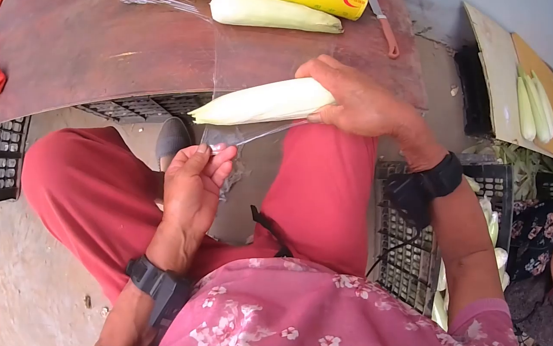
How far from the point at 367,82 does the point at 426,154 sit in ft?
0.31

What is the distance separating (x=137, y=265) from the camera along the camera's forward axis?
0.27 metres

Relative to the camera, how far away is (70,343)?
0.56 metres

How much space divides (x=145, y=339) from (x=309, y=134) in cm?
34.3

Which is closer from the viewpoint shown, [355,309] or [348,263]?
[355,309]

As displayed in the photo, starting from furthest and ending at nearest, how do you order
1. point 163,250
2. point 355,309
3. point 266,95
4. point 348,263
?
point 348,263
point 266,95
point 163,250
point 355,309

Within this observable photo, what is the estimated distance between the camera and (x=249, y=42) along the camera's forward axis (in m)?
0.38

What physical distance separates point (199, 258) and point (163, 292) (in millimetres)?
122

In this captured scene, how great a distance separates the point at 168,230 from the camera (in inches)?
11.04

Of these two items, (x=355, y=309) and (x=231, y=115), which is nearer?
(x=355, y=309)

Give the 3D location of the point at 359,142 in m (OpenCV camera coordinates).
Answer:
(0.111, -0.042, 0.342)

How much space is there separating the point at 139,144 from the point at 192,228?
0.43m

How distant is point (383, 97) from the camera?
24.3 centimetres

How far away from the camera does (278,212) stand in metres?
0.41

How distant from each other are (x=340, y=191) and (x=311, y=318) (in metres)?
0.19

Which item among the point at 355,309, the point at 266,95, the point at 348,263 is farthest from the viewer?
the point at 348,263

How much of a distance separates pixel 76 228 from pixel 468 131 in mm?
1170

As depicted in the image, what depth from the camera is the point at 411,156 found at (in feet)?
0.88

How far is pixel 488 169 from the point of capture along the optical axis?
0.62 m

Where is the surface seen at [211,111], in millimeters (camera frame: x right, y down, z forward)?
(-81, -80, 325)

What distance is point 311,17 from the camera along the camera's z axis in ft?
1.19

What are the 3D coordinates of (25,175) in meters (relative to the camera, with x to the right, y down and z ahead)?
(-0.279, -0.009, 0.196)
